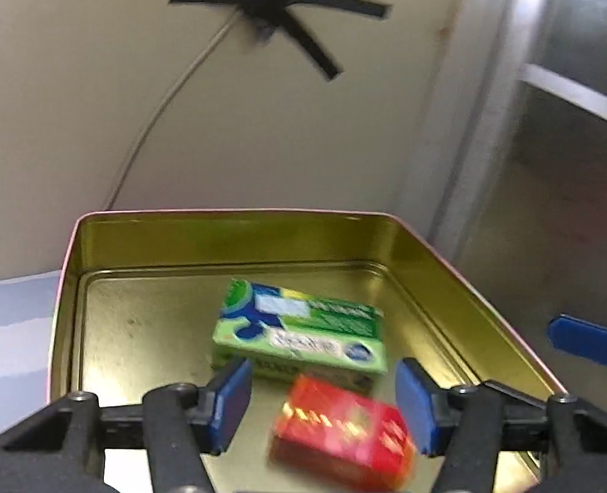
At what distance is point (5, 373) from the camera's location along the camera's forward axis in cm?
25.3

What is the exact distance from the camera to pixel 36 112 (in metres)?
0.29

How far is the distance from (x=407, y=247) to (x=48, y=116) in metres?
0.33

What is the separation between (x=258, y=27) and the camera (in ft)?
1.16

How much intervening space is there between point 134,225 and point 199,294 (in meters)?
0.08

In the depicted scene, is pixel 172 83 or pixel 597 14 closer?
pixel 172 83

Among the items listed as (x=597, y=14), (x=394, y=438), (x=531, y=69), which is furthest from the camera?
(x=531, y=69)

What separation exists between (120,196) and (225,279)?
0.387 feet

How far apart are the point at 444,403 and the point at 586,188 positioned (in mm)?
469

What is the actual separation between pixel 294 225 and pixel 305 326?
0.371 feet

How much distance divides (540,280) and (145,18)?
516 mm

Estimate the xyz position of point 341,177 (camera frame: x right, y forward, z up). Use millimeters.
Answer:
(40, 490, 75)

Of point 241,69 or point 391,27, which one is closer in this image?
point 241,69

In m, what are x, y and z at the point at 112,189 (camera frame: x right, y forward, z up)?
(-0.160, 0.359, 0.049)

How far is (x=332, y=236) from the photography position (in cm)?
42.8

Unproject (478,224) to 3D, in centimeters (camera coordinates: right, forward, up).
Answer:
(23.4, 58.0, 3.1)

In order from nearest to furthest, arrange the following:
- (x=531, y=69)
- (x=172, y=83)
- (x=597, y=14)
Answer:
(x=172, y=83) < (x=597, y=14) < (x=531, y=69)

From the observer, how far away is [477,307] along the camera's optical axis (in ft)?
1.09

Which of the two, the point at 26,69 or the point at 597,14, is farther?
the point at 597,14

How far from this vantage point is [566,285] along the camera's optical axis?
48.8cm

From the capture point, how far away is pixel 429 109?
0.51 meters

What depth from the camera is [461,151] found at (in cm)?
55.2

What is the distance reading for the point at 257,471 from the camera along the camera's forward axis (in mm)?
241
